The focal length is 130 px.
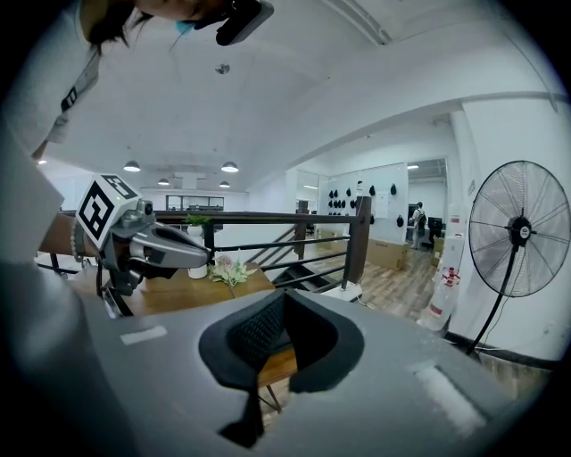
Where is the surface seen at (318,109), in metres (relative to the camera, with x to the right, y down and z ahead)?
(0.604, -2.118, 1.989)

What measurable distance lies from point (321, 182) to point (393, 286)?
3635mm

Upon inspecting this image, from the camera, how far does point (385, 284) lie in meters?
1.77

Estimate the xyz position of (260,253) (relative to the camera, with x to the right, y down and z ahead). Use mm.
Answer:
(-481, 549, 2502)

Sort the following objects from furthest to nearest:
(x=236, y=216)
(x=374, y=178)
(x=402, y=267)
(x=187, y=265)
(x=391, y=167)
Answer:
(x=374, y=178) > (x=391, y=167) > (x=402, y=267) > (x=236, y=216) > (x=187, y=265)

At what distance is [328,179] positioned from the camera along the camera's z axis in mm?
4469

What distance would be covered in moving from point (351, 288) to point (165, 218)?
6.572 ft

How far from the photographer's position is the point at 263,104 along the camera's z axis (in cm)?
246.4

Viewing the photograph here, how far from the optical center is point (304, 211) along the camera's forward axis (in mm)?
2747

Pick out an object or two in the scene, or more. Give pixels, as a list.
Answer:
- standing fan (522, 241)
- stair railing (268, 241)

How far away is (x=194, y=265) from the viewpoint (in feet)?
0.49

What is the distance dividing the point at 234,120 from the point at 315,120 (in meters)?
2.26

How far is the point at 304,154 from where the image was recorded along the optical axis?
2411mm

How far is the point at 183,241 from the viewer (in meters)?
0.18

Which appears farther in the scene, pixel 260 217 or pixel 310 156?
pixel 310 156

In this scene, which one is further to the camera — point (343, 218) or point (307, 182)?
point (307, 182)

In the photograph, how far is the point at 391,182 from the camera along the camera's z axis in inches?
105.04

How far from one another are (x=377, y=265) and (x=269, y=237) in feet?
8.00
